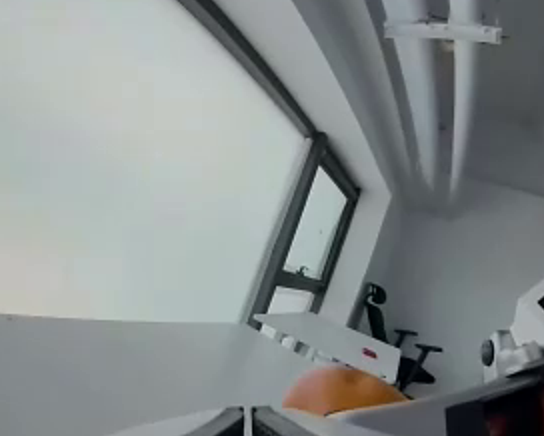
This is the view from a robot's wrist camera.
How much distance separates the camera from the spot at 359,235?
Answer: I'd estimate 92.5 in.
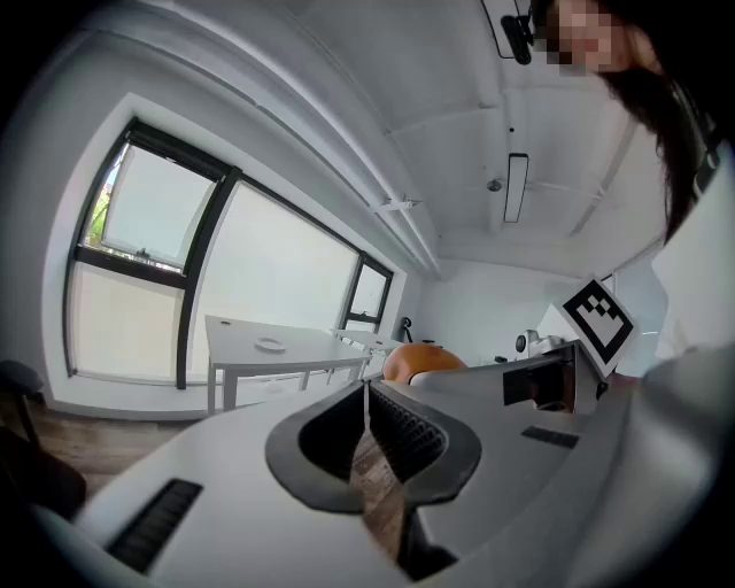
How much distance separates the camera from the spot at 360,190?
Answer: I'd estimate 51.4 in.
